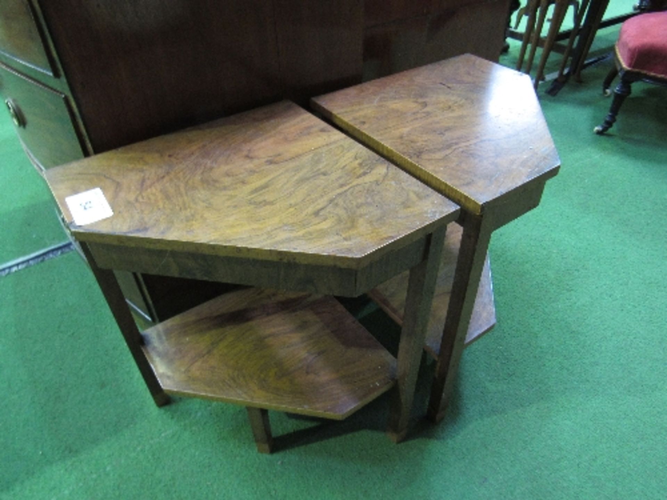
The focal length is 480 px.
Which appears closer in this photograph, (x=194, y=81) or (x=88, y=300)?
(x=194, y=81)

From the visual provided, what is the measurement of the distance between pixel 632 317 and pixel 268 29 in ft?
4.35

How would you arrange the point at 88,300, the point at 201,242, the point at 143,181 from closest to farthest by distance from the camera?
the point at 201,242 < the point at 143,181 < the point at 88,300

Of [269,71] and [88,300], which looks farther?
[88,300]

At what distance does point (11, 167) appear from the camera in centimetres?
220

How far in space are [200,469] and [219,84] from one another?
0.90 m

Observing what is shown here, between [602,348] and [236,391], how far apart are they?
1.04 metres

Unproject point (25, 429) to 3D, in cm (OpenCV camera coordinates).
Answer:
(-78, 45, 120)

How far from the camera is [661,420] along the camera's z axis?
3.95 ft

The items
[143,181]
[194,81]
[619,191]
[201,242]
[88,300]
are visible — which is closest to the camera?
[201,242]

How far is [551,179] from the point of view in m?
2.06

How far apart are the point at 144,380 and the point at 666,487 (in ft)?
4.11

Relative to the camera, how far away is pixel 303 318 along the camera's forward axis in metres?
1.18

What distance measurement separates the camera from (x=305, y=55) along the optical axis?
1184 millimetres

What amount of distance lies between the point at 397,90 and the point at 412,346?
617 mm

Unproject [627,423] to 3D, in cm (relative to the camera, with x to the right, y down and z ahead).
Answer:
(74, 44, 120)

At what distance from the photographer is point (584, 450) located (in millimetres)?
1146

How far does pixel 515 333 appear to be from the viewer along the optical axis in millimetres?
1414

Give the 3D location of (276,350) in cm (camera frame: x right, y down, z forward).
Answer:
(-13, 23, 109)

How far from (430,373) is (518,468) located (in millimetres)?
313

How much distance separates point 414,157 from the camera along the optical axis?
91 centimetres

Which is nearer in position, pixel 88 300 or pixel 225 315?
pixel 225 315

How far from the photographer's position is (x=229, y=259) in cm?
77
